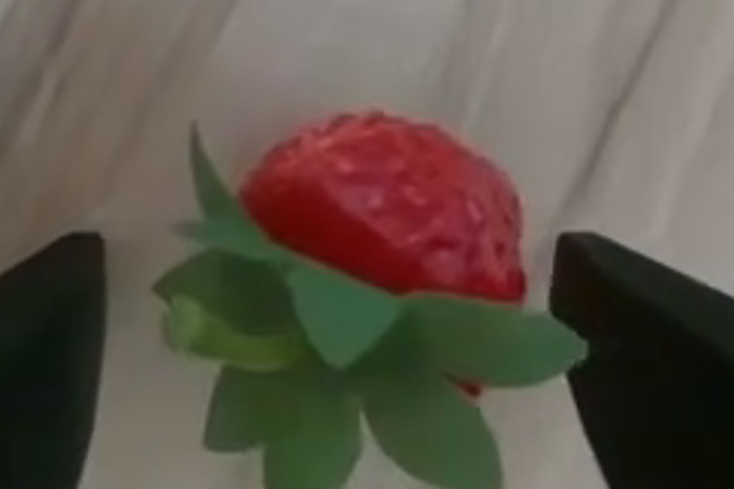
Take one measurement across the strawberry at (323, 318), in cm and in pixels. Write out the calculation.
Real size ~ 3.5 cm
Endpoints: (176, 347), (523, 279)
Size in the image = sqrt((523 - 176)**2 + (347 - 279)**2) = 354 px
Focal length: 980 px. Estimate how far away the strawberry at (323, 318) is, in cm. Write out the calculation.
Depth = focal length * real size / size in the image = 980 * 3.5 / 354 = 9.7 cm
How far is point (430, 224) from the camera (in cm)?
9.5
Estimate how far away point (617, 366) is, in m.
0.09
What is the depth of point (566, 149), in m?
0.12
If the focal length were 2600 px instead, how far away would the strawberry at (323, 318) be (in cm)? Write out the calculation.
Depth = focal length * real size / size in the image = 2600 * 3.5 / 354 = 25.7 cm
